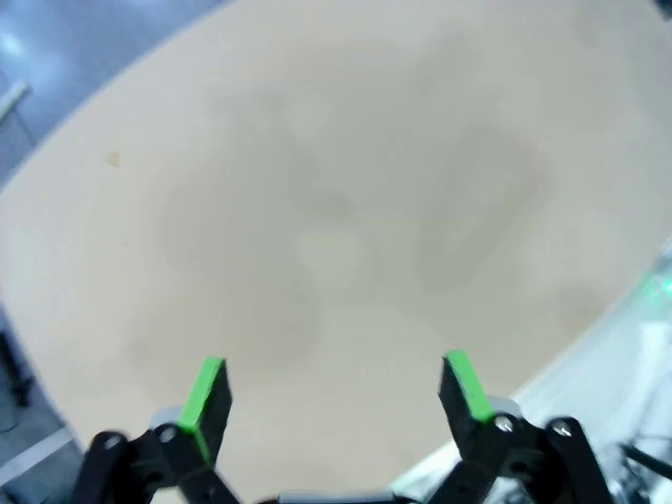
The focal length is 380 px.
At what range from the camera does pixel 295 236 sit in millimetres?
390

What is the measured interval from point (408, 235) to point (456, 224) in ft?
0.178

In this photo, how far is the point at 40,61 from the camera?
1259 millimetres

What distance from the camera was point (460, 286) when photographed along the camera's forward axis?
39.4 centimetres

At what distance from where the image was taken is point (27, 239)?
1.246ft

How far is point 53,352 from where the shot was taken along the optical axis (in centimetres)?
37.8

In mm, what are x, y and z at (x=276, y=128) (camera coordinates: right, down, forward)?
(-62, -140, 390)

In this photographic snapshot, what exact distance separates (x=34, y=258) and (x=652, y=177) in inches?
33.52

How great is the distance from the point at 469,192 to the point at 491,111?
0.345 ft

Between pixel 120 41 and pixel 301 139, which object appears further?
pixel 120 41

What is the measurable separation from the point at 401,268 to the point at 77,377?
41.0 centimetres

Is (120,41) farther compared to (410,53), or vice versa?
(120,41)

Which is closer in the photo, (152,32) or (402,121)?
(402,121)

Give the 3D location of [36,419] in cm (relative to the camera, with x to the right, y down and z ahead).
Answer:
(-132.2, 71.1, 120.1)

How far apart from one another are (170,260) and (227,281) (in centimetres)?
6.8

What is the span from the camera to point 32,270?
37.9cm

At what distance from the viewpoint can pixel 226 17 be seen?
1.287ft

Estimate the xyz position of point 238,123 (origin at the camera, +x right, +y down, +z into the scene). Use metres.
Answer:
(-0.105, -0.148, 0.390)

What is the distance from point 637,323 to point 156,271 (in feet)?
2.511

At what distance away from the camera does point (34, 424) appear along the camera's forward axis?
1.199 m

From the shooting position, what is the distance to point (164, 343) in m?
0.384
